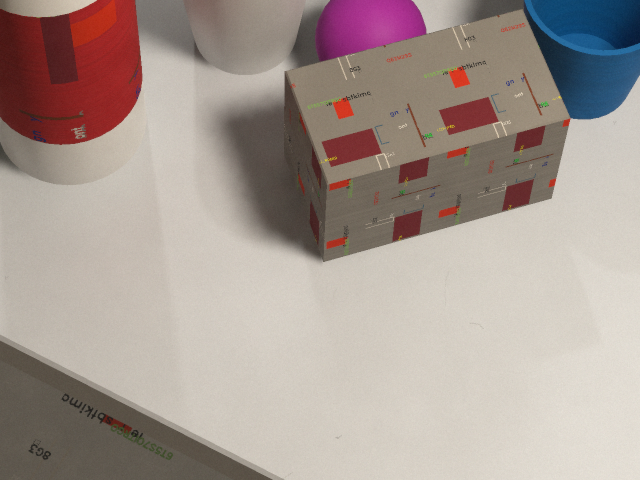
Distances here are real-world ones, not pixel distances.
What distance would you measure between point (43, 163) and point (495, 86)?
22.7cm

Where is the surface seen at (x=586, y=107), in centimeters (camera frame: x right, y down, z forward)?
(13.5, -6.7, 108.5)

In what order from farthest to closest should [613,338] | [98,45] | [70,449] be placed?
[70,449] > [613,338] > [98,45]

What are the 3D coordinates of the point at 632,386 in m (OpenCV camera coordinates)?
(0.150, 0.070, 1.030)

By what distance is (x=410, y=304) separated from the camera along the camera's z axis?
104.8cm

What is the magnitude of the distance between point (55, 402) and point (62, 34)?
1.045 m

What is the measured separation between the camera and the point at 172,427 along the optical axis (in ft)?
3.337

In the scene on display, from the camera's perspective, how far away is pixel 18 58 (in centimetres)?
97.7

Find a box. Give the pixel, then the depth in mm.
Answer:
(423, 134), 1002 mm

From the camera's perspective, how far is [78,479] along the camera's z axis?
1932 mm

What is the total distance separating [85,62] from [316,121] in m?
0.111

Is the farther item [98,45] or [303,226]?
[303,226]

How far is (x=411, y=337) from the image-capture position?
1040 millimetres

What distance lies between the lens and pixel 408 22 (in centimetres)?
106.6

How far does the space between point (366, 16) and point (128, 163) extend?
0.141m

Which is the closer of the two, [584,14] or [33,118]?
[33,118]

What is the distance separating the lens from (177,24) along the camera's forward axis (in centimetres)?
112.3

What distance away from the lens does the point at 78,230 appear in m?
1.064
